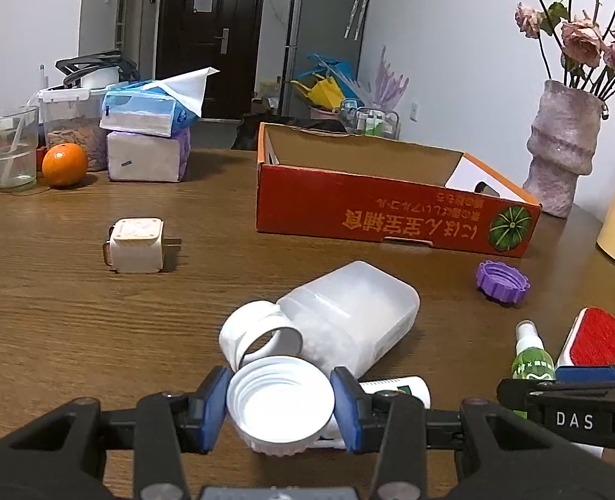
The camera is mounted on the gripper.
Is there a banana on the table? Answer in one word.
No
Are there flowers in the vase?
Yes, pink flowers.
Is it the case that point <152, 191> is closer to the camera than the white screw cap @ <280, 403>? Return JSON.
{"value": false}
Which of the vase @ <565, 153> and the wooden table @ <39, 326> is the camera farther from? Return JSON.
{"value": "vase"}
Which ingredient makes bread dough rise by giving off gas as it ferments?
Yeast
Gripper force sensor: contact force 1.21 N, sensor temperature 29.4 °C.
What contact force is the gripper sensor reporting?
The gripper sensor reports a contact force of 1.21 N.
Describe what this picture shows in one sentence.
A robot gripper holds a round white lid over a wooden table scattered with household items, including a red cardboard box, an orange, tissues and a vase of flowers.
